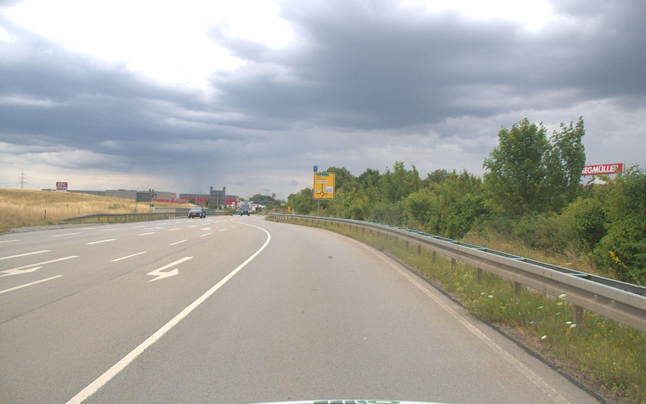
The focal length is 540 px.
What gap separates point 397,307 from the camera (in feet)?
26.8

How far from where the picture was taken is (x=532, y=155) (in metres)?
21.8

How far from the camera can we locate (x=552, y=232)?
17358 millimetres

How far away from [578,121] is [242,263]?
550 inches

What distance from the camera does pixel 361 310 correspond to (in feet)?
26.2

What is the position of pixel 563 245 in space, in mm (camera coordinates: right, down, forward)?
(7551, 1416, 17415)

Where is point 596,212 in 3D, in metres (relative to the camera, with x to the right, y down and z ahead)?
(7.25, 0.35, 14.71)

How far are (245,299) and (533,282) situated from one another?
14.6ft

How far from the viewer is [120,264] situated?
554 inches

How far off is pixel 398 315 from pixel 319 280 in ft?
12.2

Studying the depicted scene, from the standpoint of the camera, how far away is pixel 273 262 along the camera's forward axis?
14.5 meters

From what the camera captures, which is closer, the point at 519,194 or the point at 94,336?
the point at 94,336

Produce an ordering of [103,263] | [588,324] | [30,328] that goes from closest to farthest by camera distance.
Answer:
[588,324] → [30,328] → [103,263]

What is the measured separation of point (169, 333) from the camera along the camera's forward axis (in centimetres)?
653

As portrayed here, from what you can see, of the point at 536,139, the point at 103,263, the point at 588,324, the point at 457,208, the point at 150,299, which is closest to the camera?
the point at 588,324

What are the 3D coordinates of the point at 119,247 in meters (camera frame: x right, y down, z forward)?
(-7.54, 1.67, 19.64)

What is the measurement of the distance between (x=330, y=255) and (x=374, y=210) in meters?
24.3

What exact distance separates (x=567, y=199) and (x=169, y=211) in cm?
6004

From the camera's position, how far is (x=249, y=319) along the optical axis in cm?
730

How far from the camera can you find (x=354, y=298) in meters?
9.01

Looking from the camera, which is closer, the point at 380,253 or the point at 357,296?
the point at 357,296

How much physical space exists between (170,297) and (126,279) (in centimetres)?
253

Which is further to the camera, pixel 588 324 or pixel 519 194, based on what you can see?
pixel 519 194
